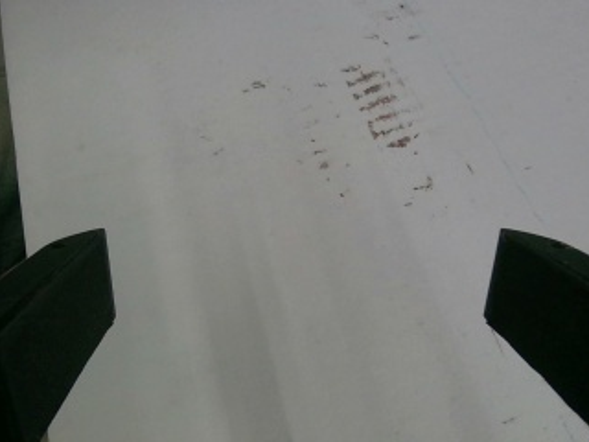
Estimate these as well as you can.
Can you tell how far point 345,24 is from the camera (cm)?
30.2 cm
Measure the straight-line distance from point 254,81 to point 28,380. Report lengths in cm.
24.7 cm
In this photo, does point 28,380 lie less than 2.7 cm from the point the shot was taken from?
no
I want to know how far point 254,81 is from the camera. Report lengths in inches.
10.8 in
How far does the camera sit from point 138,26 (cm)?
28.0 cm
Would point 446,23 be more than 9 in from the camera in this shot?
yes
